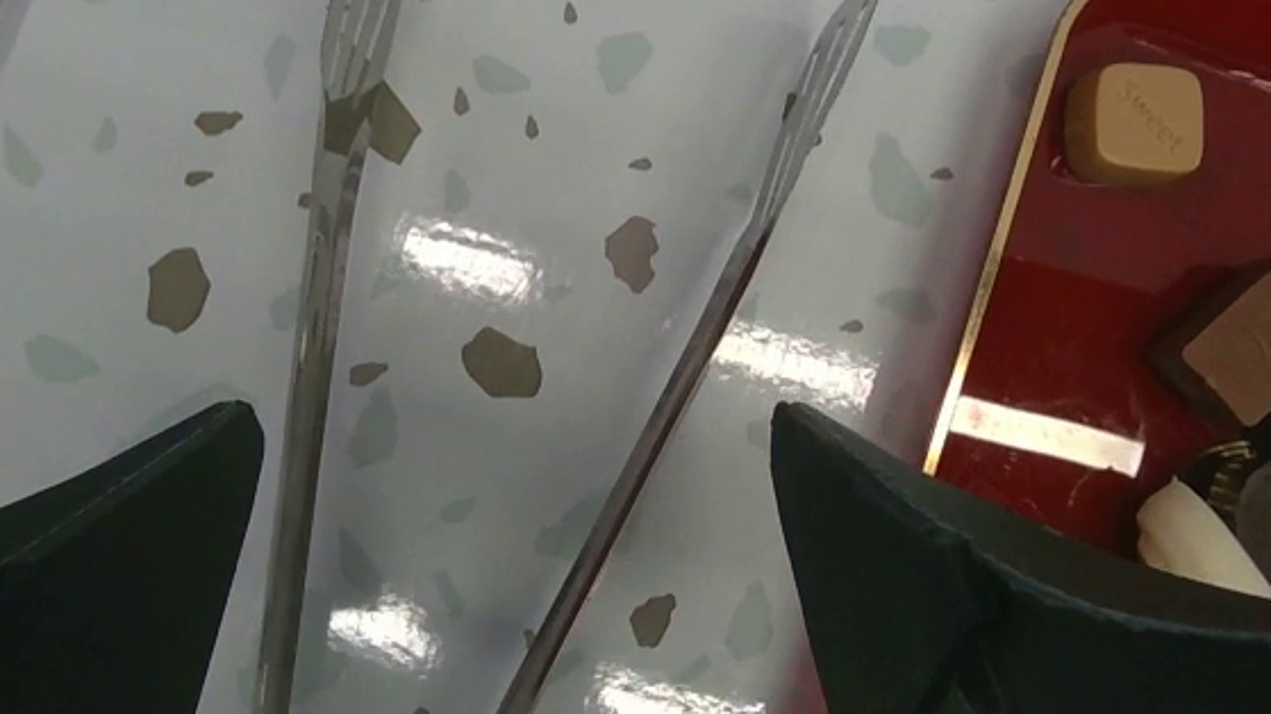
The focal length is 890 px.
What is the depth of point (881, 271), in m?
0.20
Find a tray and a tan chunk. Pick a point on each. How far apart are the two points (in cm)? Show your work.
Tray: pixel (1092, 339), depth ≈ 19.9 cm
Tan chunk: pixel (1135, 121), depth ≈ 19.4 cm
Offset across the image ≈ 4.9 cm
Depth offset = 19.9 − 19.4 = 0.5 cm
Straight-line distance = √(offset across the image² + depth offset²) = √(4.9² + 0.5²) = 4.9 cm
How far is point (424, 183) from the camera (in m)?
0.20
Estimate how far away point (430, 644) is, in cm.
19.2
